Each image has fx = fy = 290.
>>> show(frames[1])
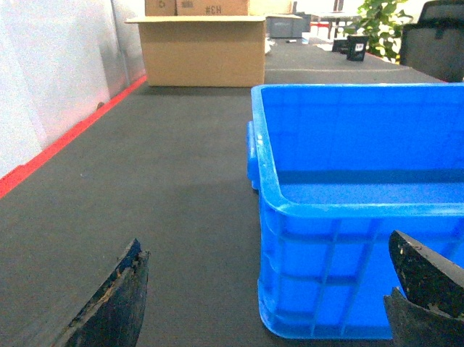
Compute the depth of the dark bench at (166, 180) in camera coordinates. 0.554 meters.
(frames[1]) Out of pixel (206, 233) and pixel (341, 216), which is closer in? Pixel (341, 216).
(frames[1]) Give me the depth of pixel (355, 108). I'd say 0.481 meters.
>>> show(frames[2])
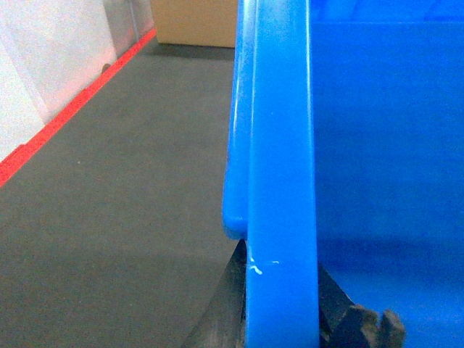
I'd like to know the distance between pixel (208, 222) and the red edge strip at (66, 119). About 0.506 meters apart.
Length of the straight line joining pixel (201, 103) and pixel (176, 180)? 0.314 meters
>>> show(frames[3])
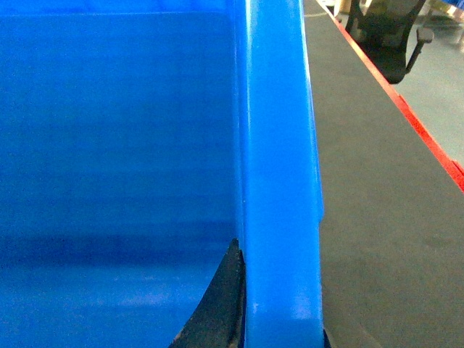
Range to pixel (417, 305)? That's 0.371 meters.
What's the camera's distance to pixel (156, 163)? Depth: 0.233 meters.
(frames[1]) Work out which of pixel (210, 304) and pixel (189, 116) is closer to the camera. Pixel (210, 304) is closest.
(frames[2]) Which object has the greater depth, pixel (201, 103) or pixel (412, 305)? That would be pixel (201, 103).
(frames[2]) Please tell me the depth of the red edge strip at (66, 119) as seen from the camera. The red edge strip at (66, 119) sits about 0.719 meters away.
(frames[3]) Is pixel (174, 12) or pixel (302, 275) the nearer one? Pixel (302, 275) sits closer.
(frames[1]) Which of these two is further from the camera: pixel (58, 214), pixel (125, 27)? Pixel (125, 27) sits farther back.
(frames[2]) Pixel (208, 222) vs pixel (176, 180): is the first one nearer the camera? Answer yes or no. yes
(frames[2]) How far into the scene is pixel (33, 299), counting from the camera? Looks like 0.369 meters.
